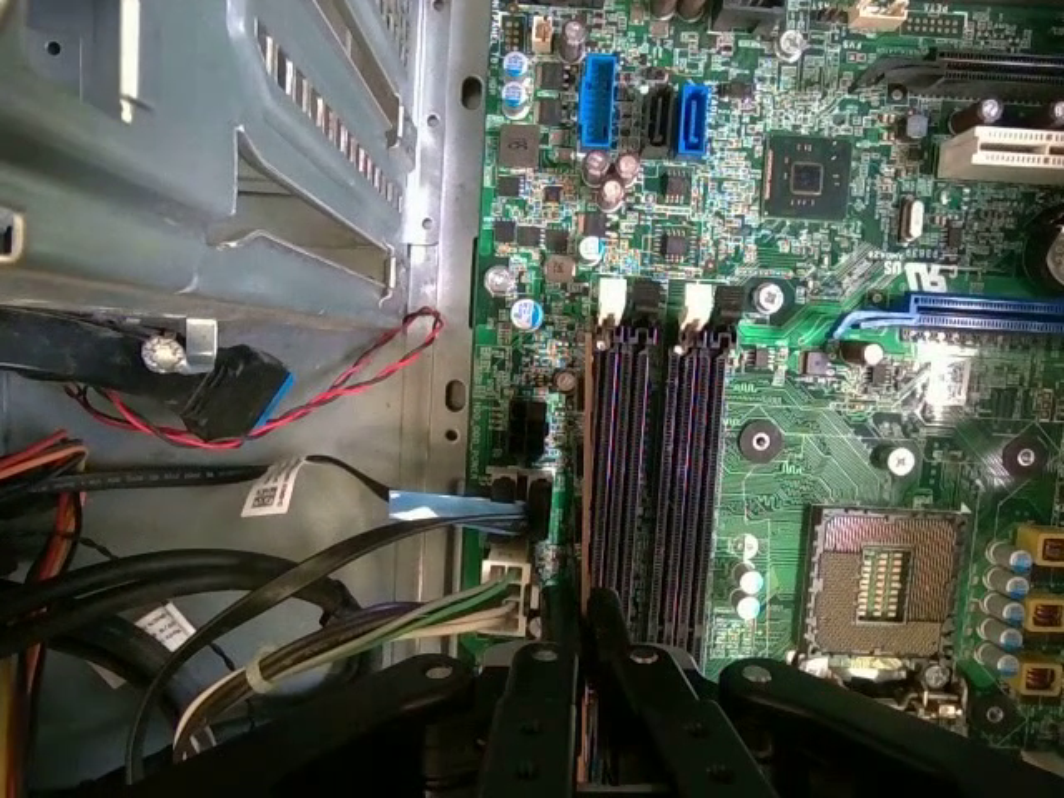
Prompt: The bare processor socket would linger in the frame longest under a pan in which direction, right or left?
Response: right

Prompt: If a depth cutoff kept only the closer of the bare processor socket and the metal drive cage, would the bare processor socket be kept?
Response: no

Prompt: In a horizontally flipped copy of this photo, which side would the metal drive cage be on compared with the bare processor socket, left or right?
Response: right

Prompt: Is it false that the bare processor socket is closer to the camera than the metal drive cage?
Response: yes

